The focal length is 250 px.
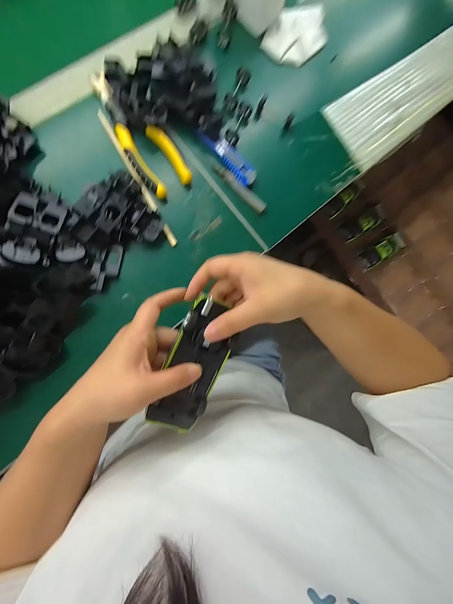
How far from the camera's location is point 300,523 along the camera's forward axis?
182 millimetres

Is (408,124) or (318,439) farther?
(408,124)

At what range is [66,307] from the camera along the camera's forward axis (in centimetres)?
28.8

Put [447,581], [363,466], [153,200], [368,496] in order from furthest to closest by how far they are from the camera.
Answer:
[153,200] > [363,466] > [368,496] > [447,581]

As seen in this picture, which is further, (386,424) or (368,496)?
(386,424)

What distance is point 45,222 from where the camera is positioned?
0.274 meters

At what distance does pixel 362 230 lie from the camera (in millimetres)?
607

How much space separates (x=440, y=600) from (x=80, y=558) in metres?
0.236

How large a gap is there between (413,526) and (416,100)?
545mm

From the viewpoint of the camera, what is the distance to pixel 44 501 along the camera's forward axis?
22.7 cm

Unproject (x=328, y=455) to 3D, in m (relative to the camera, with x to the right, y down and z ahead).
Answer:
(0.093, 0.140, 0.232)

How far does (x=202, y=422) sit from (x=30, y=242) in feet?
0.880

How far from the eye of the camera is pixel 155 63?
320 mm

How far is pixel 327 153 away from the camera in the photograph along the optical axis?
374 millimetres

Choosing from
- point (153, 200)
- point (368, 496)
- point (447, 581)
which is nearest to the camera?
point (447, 581)

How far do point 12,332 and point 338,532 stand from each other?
1.111 ft

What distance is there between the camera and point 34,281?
0.919 feet

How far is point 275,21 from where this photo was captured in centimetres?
36.4

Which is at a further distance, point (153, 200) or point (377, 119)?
point (377, 119)

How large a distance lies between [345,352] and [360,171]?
27.8 centimetres

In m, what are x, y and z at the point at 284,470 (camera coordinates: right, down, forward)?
(0.050, 0.146, 0.219)

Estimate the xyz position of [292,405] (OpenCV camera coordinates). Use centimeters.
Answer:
(29.2, 45.7, 112.0)

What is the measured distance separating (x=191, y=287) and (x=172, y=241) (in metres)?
0.091
